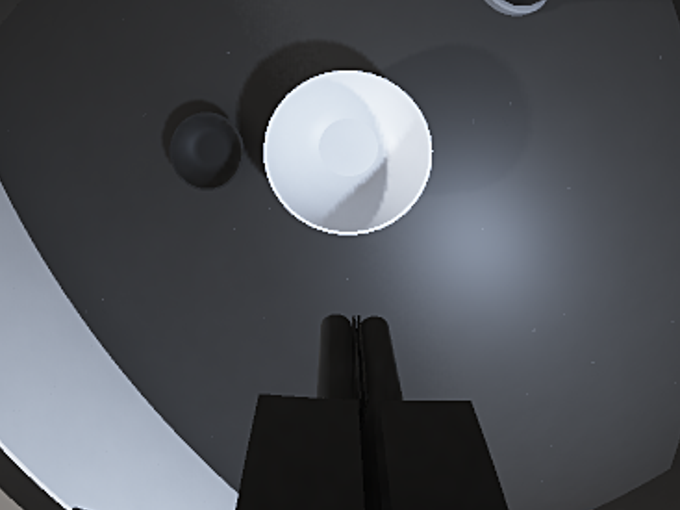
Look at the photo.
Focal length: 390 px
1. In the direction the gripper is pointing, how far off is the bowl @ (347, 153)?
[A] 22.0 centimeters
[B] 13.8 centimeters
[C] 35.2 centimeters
[C]
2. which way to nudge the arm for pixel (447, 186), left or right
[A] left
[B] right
[B]
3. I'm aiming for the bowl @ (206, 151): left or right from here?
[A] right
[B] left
[B]
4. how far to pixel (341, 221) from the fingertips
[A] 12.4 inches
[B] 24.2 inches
[A]
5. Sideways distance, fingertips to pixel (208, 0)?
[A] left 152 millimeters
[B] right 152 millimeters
[A]
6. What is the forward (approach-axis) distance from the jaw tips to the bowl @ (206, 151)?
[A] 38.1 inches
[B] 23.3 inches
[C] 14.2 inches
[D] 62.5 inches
[C]
